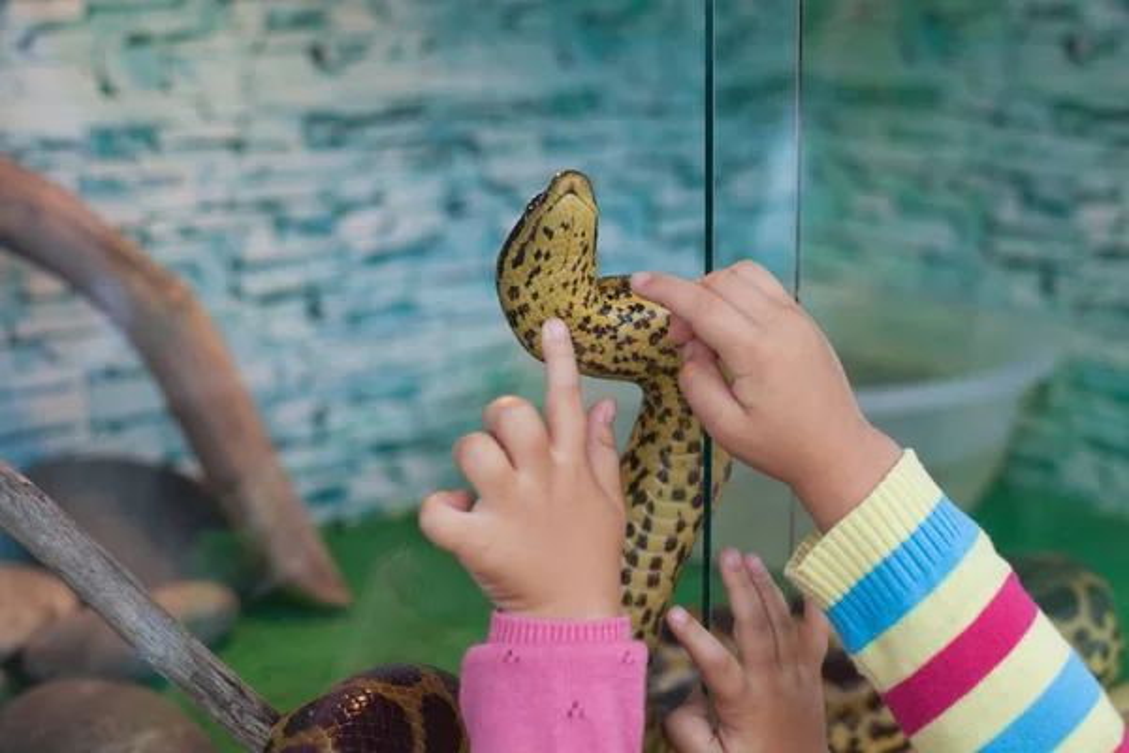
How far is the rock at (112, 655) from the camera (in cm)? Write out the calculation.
Opposite edges: (21, 670), (238, 603)
Physical span ≈ 18.8 cm
Span in the image = √((238 − 21)² + (670 − 603)²) = 227 px
Focal length ≈ 1180 px
Depth = focal length × physical span / span in the image = 1180 × 18.8 / 227 = 97.7 cm
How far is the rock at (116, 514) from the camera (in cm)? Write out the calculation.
Opposite edges: (24, 471), (231, 572)
Physical span ≈ 21.4 cm
Span in the image = √((231 − 24)² + (572 − 471)²) = 230 px
Depth = focal length × physical span / span in the image = 1180 × 21.4 / 230 = 109.8 cm
